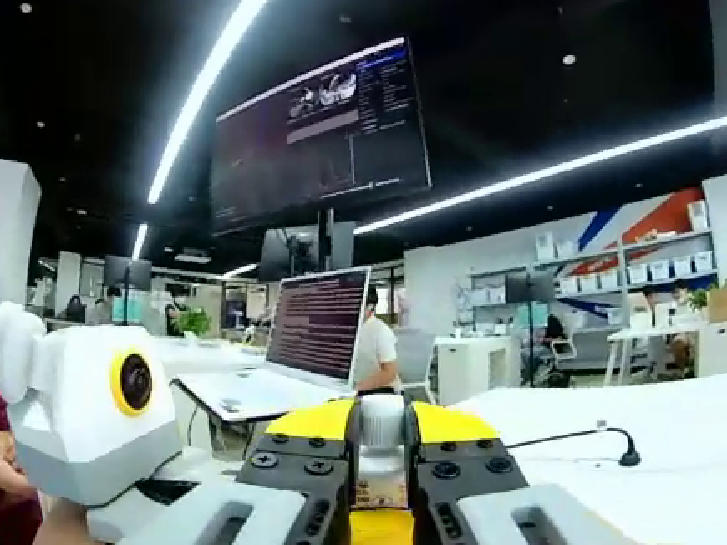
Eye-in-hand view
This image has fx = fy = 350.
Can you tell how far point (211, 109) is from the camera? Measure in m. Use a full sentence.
Point (211, 109) sits 2.9 metres from the camera.
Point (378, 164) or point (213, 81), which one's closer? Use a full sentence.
Of point (213, 81) and point (378, 164), nearest the camera position is point (378, 164).
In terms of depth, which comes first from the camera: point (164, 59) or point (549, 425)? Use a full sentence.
Of point (164, 59) and point (549, 425), the camera is closer to point (549, 425).
